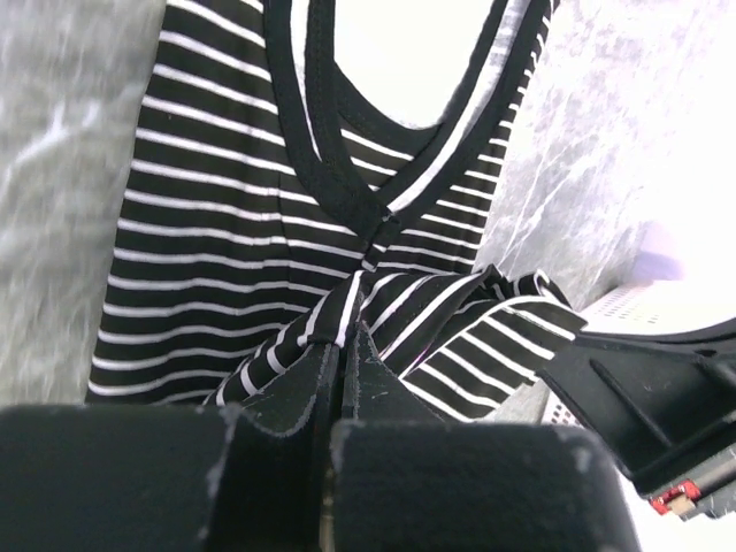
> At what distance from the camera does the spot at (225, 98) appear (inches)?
5.8 inches
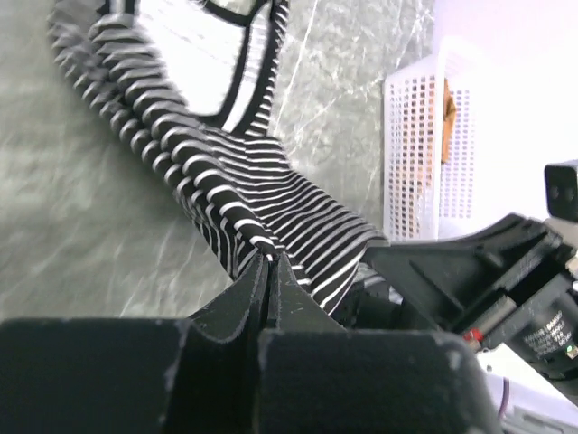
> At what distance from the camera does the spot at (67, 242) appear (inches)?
9.5 inches
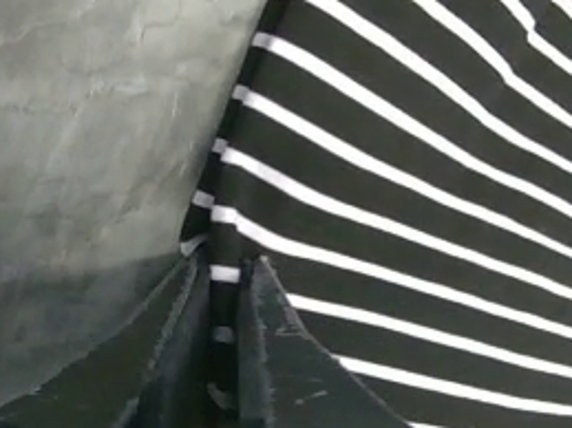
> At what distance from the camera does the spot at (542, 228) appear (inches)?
8.7 inches
